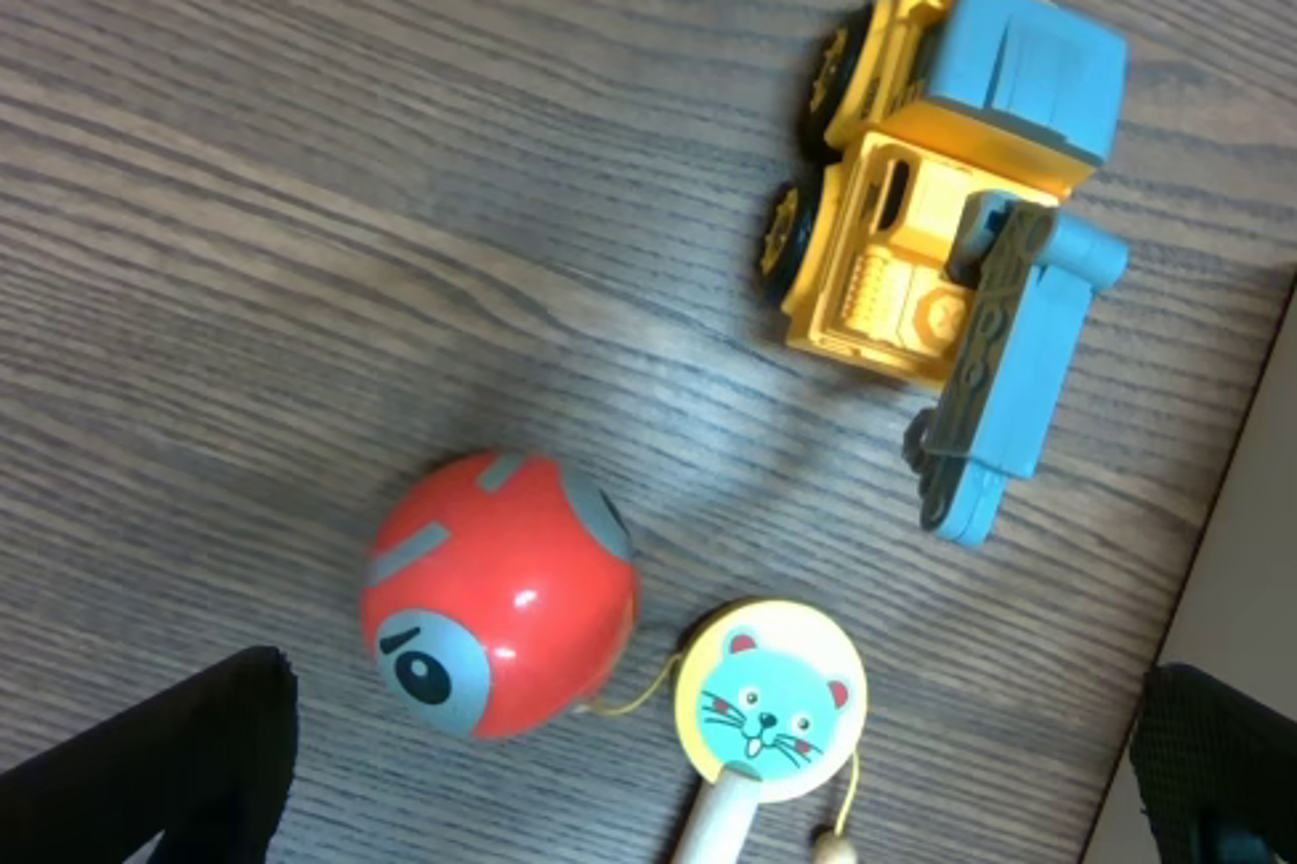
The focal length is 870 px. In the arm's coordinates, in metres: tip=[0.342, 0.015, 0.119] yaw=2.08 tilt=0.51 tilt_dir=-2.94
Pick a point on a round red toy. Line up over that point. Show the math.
Round red toy: at (500, 572)
Spot straight below the gripper: (646, 555)
Gap right in the picture ≈ -0.028 m
Gap up in the picture ≈ 0.001 m
Picture right, in the arm's axes = (cos(yaw), sin(yaw)) = (cos(2.08), sin(2.08)) = (-0.487, 0.873)
Picture up, in the arm's axes = (-sin(yaw), cos(yaw)) = (-0.873, -0.487)
Move = gap right × picture right + gap up × picture up = -0.028 × (-0.487, 0.873) + 0.001 × (-0.873, -0.487) = (0.013, -0.025) m
Goal = tip + move = (0.342, 0.015) + (0.013, -0.025) = (0.355, -0.010) m
Length of the move = √(0.013² + (-0.025)²) = 0.028 m
Lined up before moving (within 0.02 m)? 0.028 ≥ 0.02, so no
